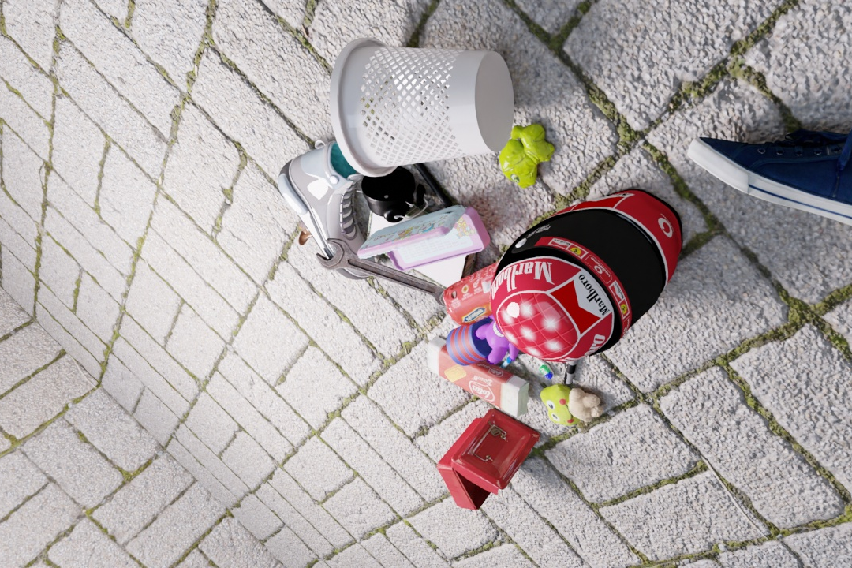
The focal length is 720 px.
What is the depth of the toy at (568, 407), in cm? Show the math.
Opposite edges: (542, 402), (601, 402)
True size: about 10.7 cm
Size in pixels = 601 - 542 = 59 px
Depth = focal length * true size / size in pixels = 720 * 10.7 / 59 = 130.6 cm
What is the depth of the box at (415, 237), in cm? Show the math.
Opposite edges: (358, 255), (483, 224)
True size: about 21.0 cm
Size in pixels = sqrt((483 - 358)^2 + (255 - 224)^2) = 129 px
Depth = focal length * true size / size in pixels = 720 * 21.0 / 129 = 117.2 cm
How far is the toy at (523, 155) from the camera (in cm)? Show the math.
Opposite edges: (542, 125), (508, 179)
True size: about 9.3 cm
Size in pixels = sqrt((542 - 508)^2 + (179 - 125)^2) = 64 px
Depth = focal length * true size / size in pixels = 720 * 9.3 / 64 = 104.6 cm
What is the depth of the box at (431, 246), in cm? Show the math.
Opposite edges: (357, 255), (481, 218)
True size: about 22.6 cm
Size in pixels = sqrt((481 - 357)^2 + (255 - 218)^2) = 129 px
Depth = focal length * true size / size in pixels = 720 * 22.6 / 129 = 126.1 cm
